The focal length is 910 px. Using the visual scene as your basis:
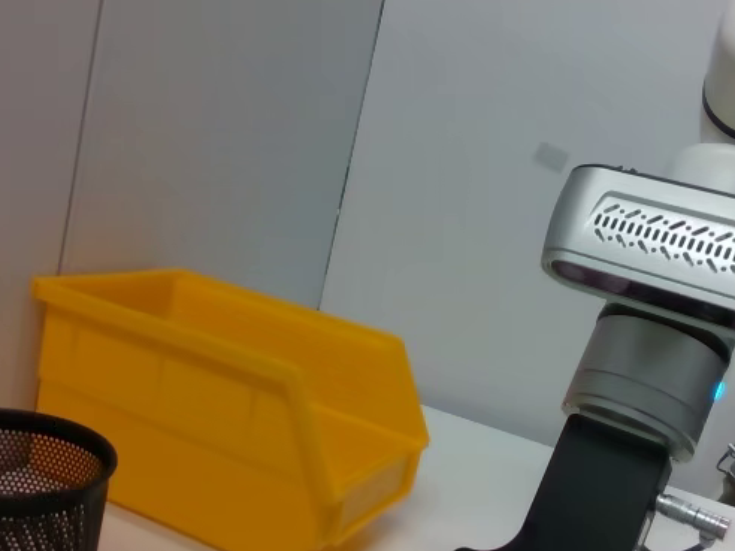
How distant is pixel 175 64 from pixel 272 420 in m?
0.27

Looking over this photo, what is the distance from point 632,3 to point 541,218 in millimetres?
203

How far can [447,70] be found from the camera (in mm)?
869

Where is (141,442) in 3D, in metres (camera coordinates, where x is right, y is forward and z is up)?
(-0.128, 0.520, -0.095)

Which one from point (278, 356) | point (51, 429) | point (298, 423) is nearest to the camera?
point (51, 429)

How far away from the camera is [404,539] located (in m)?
0.57

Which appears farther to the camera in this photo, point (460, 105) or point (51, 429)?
point (460, 105)

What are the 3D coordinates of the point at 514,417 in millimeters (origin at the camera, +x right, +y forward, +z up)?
(141, 869, -136)

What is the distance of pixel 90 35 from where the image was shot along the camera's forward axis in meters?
0.53

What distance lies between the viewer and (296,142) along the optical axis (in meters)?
0.80

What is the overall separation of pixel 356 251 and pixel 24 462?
0.56 meters

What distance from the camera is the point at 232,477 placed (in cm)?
49.5

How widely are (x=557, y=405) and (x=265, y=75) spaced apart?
15.95 inches

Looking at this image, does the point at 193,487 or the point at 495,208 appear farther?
the point at 495,208

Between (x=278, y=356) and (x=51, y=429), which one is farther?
(x=278, y=356)

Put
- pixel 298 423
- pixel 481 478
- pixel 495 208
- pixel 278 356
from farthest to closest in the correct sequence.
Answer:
pixel 495 208 → pixel 481 478 → pixel 278 356 → pixel 298 423

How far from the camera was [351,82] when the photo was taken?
2.850 ft

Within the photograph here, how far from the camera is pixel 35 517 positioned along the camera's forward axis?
308 millimetres

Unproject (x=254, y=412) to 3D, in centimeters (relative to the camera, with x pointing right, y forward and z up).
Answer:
(-6.0, 48.3, -7.3)

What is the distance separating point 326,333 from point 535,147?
343 millimetres

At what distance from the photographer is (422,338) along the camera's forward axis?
899mm

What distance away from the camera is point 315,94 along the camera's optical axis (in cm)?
80.8

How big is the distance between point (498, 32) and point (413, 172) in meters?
0.15
